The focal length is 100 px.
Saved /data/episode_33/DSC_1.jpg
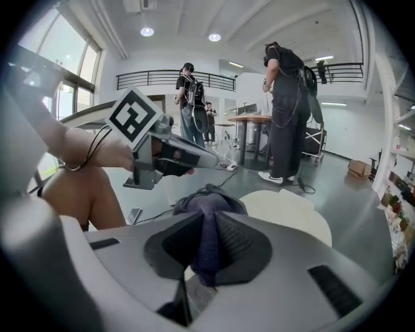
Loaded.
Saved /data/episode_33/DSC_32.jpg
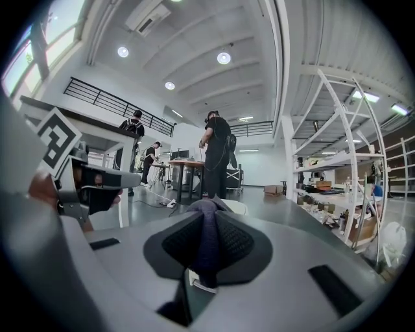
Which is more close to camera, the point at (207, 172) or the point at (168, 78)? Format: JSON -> {"estimate": "point at (207, 172)"}
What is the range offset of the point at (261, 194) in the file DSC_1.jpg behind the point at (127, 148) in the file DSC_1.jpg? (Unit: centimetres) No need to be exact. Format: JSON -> {"estimate_cm": 10}
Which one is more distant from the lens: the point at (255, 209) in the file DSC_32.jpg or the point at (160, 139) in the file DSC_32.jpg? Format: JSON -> {"estimate": "point at (160, 139) in the file DSC_32.jpg"}
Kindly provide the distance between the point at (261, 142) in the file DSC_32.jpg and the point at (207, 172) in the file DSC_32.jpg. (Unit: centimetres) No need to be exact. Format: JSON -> {"estimate_cm": 447}
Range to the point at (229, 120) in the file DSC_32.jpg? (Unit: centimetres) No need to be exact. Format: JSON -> {"estimate_cm": 757}
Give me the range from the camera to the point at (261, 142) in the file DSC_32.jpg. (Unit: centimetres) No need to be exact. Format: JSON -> {"estimate_cm": 472}
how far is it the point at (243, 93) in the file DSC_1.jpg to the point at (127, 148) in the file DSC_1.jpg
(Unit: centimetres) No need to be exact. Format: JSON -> {"estimate_cm": 550}
